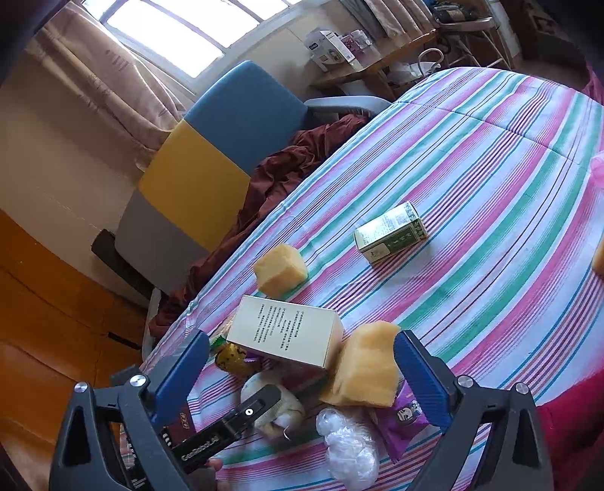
point (172, 369) observed depth ... 7.4 centimeters
point (244, 248) to point (335, 381) straight line ... 35.4 centimeters
front-most of point (435, 225), point (335, 381) ... point (335, 381)
